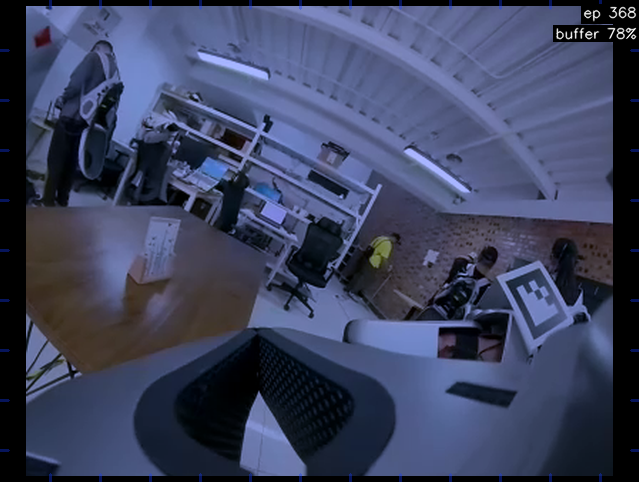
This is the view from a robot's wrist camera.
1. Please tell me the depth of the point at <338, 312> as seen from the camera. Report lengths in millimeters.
About 3509 mm from the camera.
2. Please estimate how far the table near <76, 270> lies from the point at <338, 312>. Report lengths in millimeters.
The distance is about 3528 mm.
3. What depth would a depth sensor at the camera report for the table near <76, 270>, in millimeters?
The table near <76, 270> sits about 240 mm away.
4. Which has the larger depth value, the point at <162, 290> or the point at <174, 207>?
The point at <174, 207> is the farther one.
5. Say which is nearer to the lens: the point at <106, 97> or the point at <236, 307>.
The point at <236, 307>, I think.
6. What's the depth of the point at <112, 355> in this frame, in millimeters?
The depth is 191 mm.
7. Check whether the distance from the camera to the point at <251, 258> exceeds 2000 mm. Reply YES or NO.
NO
